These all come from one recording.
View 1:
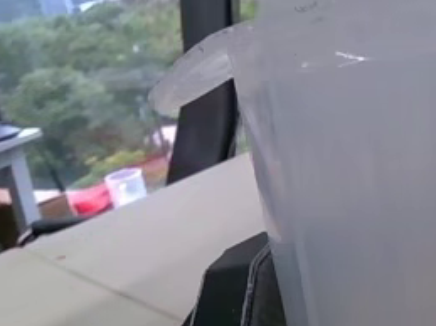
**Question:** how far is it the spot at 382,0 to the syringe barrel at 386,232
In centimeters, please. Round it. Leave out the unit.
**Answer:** 3

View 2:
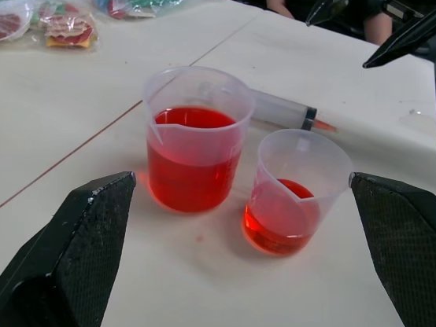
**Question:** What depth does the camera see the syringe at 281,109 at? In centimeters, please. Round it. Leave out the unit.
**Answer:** 41

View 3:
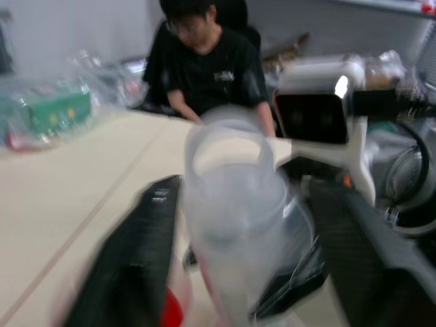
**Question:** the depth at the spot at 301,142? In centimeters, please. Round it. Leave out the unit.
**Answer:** 17

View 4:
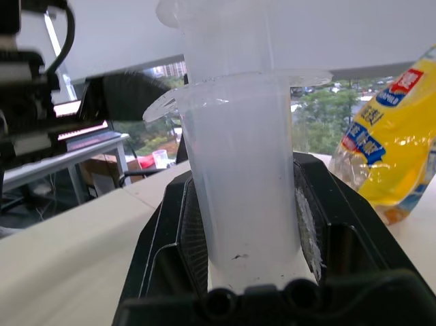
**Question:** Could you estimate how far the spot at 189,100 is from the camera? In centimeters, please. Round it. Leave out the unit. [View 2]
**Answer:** 30

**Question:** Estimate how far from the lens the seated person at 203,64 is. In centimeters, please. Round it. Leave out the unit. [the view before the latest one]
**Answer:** 107

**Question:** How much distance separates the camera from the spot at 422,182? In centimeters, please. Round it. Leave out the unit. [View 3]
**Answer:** 23

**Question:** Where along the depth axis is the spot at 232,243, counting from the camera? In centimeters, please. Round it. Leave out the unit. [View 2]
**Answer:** 28

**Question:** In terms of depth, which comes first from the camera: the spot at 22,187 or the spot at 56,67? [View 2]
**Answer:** spot at 22,187

